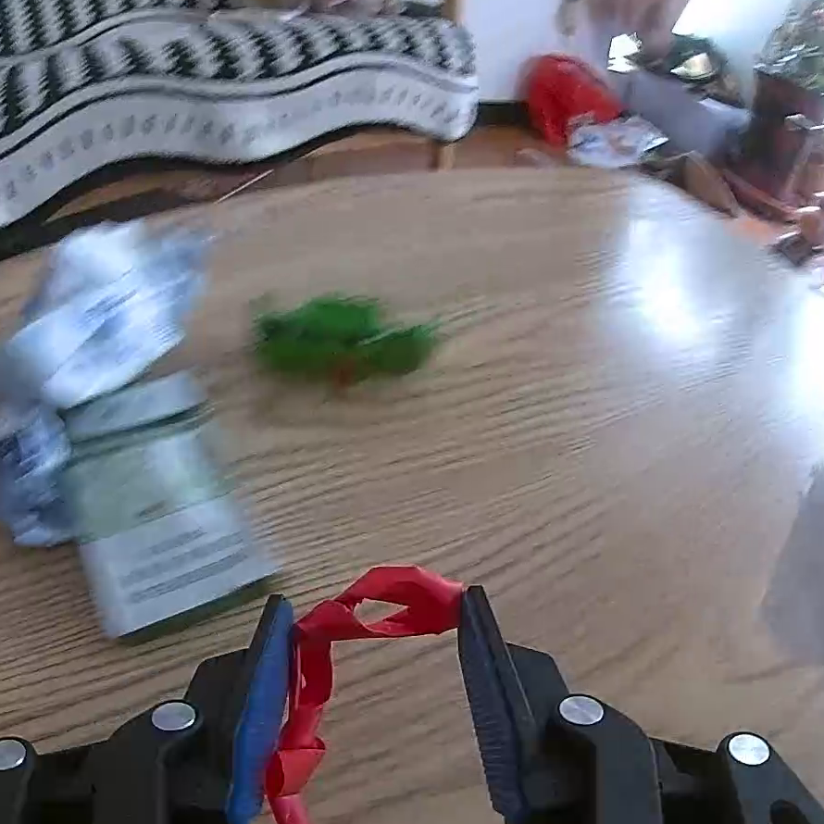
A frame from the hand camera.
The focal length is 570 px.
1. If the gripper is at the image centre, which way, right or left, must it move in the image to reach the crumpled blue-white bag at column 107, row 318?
Left.
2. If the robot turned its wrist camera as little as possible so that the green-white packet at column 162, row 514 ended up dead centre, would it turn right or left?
Left.
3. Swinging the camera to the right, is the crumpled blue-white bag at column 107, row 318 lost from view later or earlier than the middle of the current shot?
Earlier.
